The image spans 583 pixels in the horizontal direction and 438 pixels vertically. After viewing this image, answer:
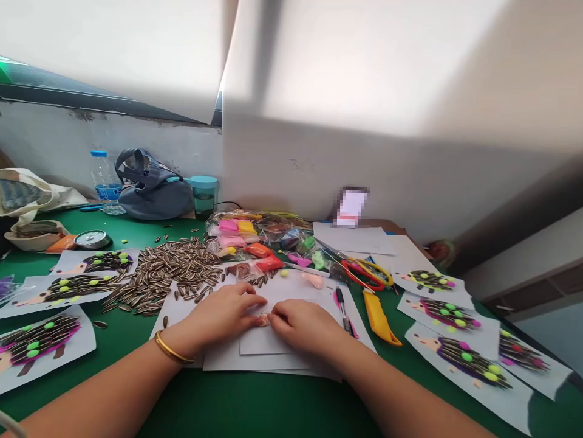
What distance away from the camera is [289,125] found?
482 mm

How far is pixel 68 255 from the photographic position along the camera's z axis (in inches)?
13.09

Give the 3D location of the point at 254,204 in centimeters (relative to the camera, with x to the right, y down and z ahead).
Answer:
(-12.8, -6.4, 64.9)

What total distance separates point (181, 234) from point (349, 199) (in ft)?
1.722

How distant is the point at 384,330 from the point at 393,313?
0.077 metres

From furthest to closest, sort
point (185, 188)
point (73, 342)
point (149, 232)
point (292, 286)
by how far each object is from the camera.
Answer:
point (185, 188) > point (149, 232) > point (292, 286) > point (73, 342)

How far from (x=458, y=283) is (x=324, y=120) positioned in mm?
581

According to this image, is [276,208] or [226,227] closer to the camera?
[226,227]

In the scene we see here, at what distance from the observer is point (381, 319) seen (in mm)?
379

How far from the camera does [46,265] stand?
0.319 metres

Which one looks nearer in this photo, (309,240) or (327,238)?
(309,240)

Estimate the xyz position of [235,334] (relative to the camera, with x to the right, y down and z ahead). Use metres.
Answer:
(-0.084, 0.229, 0.274)

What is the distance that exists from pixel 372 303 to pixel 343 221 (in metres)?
0.334

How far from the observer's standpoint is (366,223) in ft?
2.286

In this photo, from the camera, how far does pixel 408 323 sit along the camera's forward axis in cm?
41.2

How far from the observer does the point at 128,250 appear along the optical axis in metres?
0.376

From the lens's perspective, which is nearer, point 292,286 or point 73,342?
point 73,342

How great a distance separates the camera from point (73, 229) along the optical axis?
420 mm

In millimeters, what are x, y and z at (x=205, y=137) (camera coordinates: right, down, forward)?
(-223, -281, 478)

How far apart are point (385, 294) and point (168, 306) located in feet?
1.471

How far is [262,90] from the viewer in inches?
16.58

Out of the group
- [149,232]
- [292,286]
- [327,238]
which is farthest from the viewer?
[327,238]

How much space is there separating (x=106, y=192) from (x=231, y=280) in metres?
0.477
